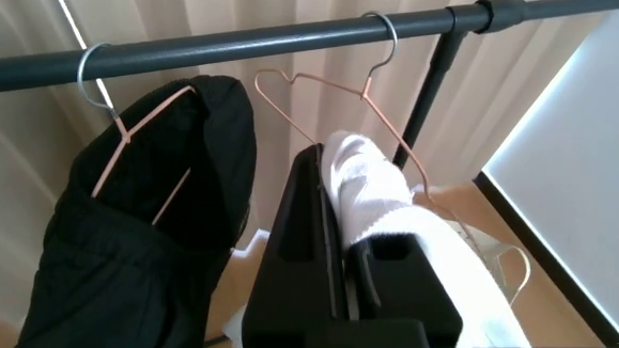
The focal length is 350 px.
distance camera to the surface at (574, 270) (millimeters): 1310
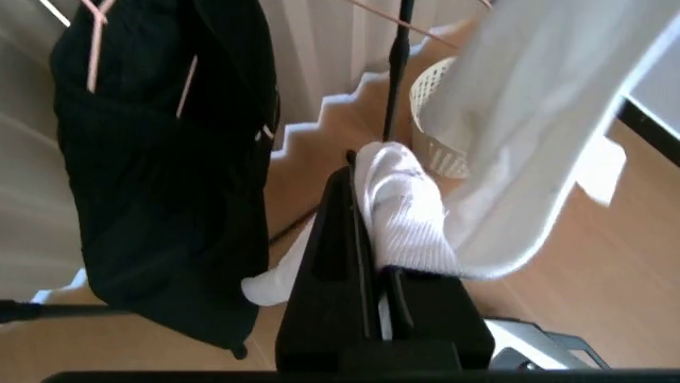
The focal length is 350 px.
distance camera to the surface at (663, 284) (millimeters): 1156
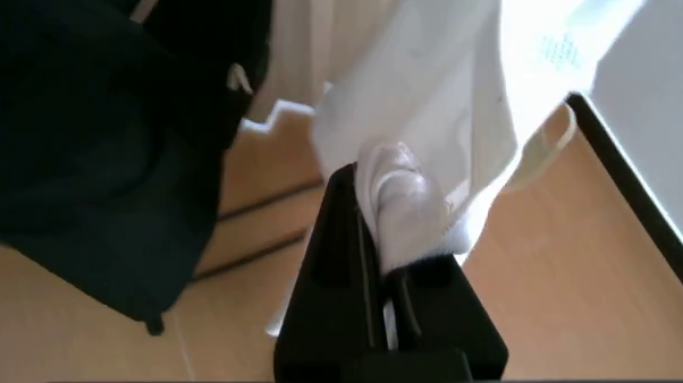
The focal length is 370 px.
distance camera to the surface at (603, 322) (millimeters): 1223
